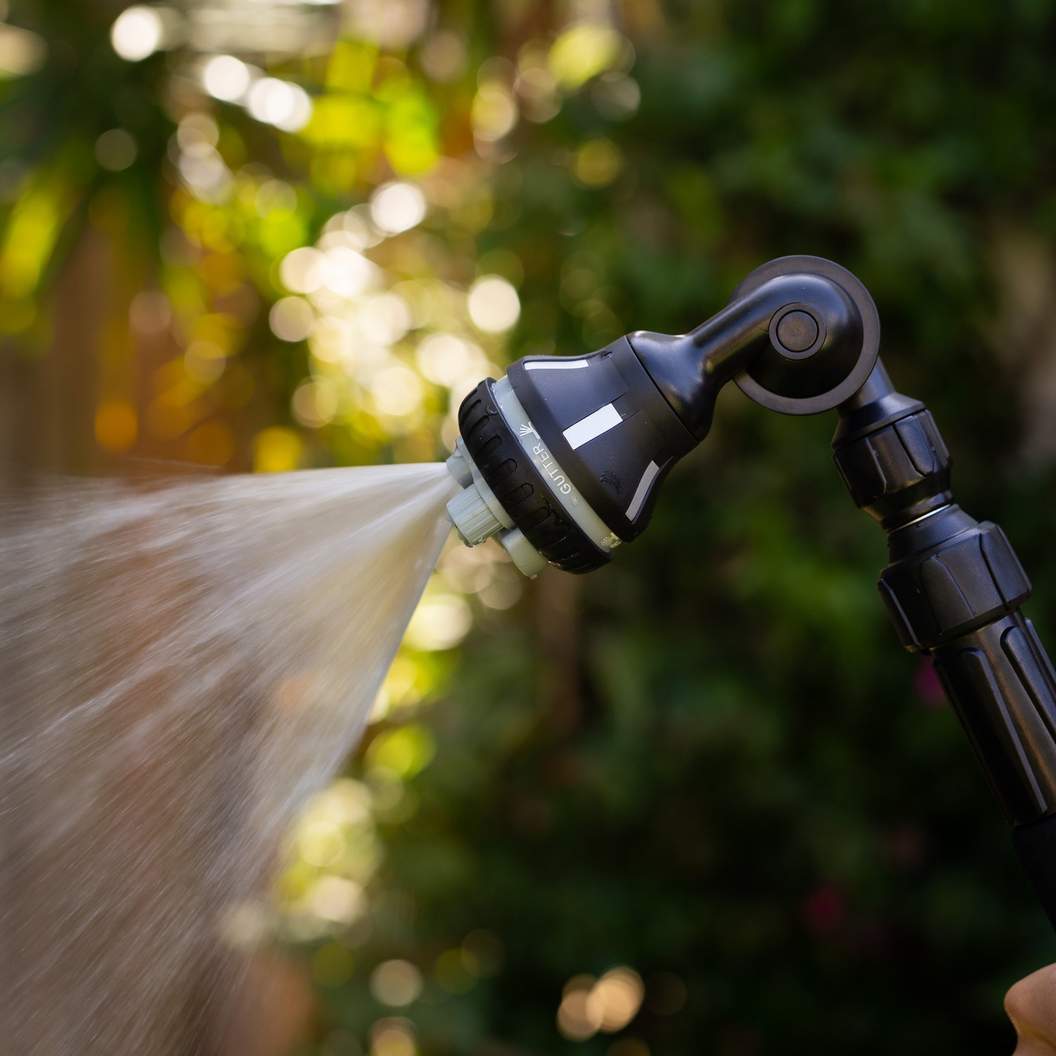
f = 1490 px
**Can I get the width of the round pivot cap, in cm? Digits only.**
4.9

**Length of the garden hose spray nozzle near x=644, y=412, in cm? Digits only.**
14.9

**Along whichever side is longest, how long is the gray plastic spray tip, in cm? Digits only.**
4.6

